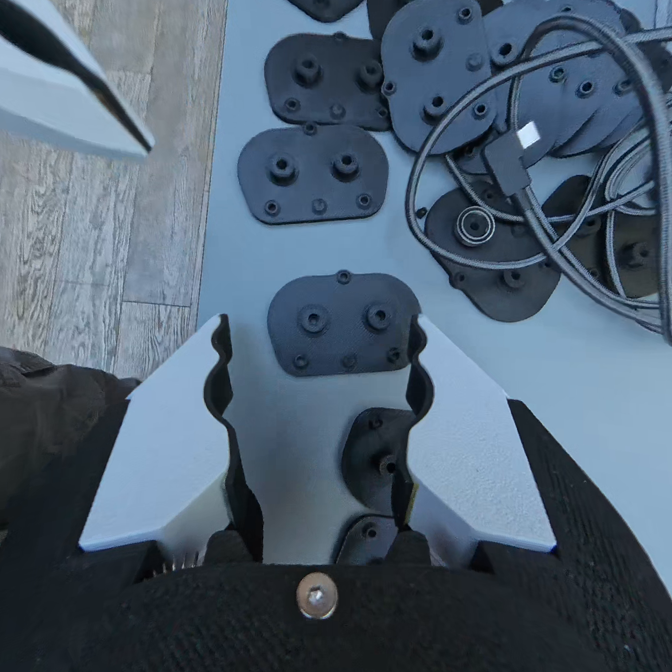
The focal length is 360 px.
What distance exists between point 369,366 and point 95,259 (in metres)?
0.95

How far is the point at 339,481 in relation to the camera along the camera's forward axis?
0.16 m

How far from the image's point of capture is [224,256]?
0.17 m

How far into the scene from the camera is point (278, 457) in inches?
6.22

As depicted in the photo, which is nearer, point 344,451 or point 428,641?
point 428,641

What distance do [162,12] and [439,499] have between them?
4.449 feet

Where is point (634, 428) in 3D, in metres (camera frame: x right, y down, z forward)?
(0.144, 0.046, 0.178)

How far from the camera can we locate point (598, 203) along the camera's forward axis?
0.589 feet

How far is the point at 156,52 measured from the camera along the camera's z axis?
0.95m

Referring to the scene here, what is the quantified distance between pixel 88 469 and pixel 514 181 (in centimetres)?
17.0

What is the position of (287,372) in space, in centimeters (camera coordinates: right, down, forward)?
(-2.3, 1.8, 16.3)

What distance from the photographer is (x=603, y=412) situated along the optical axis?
0.18 meters

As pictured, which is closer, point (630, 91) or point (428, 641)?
point (428, 641)

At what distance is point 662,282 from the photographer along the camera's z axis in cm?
11.9

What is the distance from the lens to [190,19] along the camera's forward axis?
3.195 feet

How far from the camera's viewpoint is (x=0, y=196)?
863mm

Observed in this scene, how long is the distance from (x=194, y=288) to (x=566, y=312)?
33.62 inches

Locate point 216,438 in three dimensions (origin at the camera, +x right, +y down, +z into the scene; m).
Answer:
(-0.027, 0.023, 0.078)

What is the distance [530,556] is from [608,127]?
7.72 inches

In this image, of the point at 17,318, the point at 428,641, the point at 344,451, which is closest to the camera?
the point at 428,641

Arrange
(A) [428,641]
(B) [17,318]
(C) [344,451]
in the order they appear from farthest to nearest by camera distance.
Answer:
(B) [17,318], (C) [344,451], (A) [428,641]

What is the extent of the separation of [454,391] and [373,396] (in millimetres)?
75
